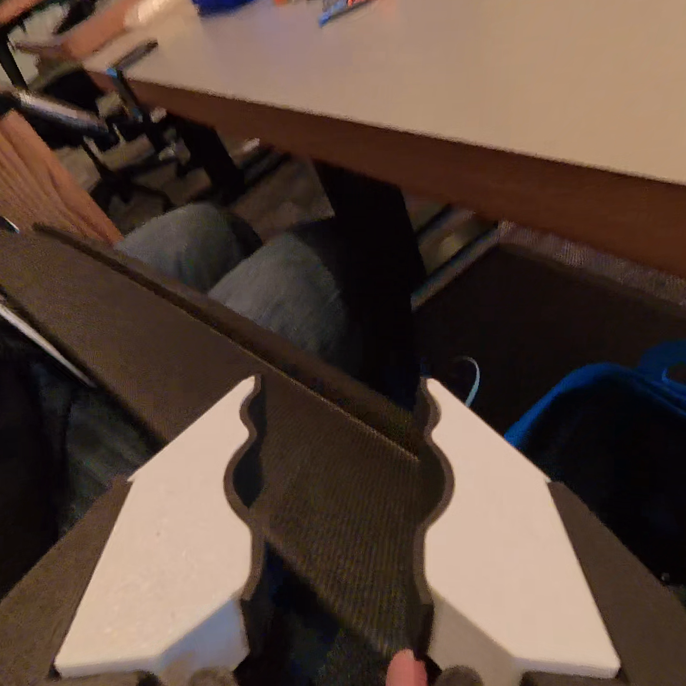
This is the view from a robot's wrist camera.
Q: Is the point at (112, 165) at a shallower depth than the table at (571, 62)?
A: No.
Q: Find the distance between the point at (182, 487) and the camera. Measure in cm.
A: Roughly 8.6 centimetres.
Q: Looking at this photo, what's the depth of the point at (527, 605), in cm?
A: Roughly 6.3 centimetres.
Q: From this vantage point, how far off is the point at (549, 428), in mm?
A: Roughly 309 millimetres.
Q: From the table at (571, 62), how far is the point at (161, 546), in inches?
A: Roughly 9.2 inches.
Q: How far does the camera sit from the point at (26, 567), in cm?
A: Roughly 21.7 centimetres.
